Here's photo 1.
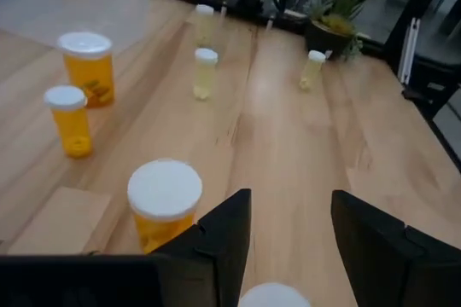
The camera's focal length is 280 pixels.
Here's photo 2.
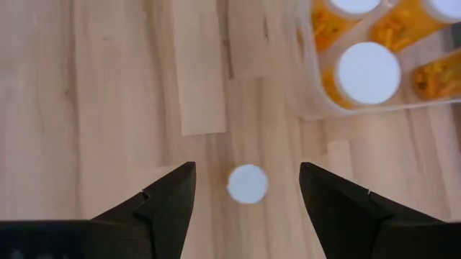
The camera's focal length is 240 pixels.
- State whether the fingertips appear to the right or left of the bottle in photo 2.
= left
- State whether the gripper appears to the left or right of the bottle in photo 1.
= right
